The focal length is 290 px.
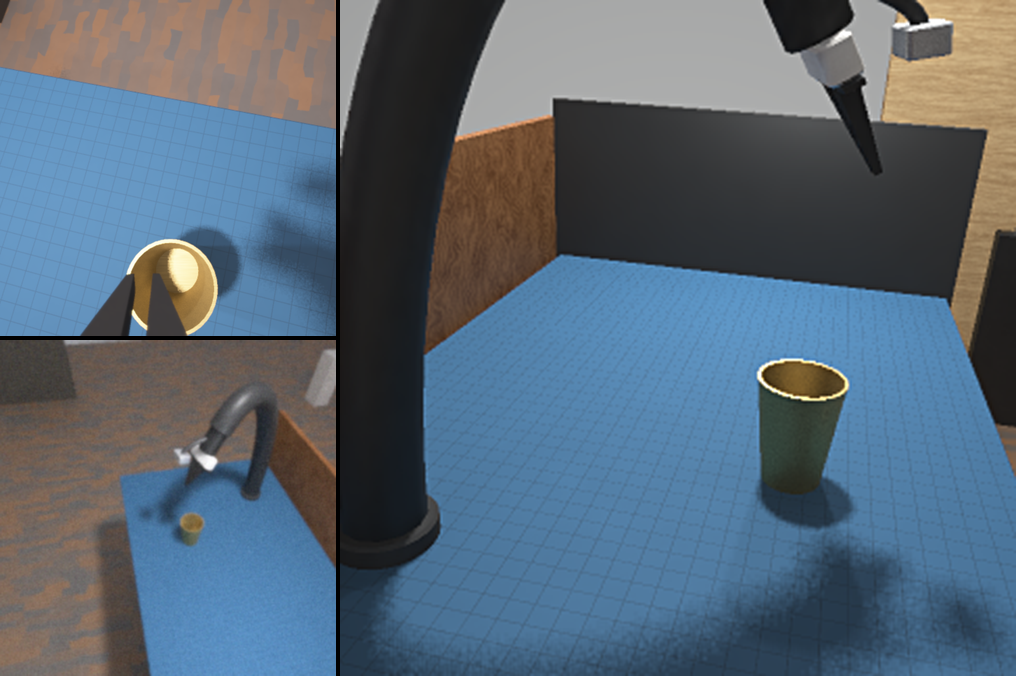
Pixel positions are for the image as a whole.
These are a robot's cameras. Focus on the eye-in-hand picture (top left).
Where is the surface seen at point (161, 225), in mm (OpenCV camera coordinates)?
(-9, 78, 399)

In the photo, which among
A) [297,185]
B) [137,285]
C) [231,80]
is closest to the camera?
[137,285]

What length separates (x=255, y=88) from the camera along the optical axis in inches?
52.00

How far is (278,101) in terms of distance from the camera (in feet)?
4.265

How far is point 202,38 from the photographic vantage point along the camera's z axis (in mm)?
1393

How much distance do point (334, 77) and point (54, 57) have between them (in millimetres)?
1304

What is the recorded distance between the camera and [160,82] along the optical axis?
4.482 ft

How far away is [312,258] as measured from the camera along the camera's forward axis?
1.230ft

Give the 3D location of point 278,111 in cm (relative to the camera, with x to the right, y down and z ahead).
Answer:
(48.7, -25.0, 129.1)

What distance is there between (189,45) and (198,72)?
14.5 cm

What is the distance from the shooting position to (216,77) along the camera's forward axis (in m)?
1.347

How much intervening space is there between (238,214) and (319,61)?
48.23 inches

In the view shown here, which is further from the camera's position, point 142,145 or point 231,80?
point 231,80

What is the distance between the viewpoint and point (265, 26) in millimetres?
1376

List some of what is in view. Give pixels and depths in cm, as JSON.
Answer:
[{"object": "cup", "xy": [178, 280], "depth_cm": 38.0}]

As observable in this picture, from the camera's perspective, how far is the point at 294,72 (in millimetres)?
1320

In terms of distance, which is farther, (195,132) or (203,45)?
(203,45)

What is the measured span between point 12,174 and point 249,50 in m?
1.236
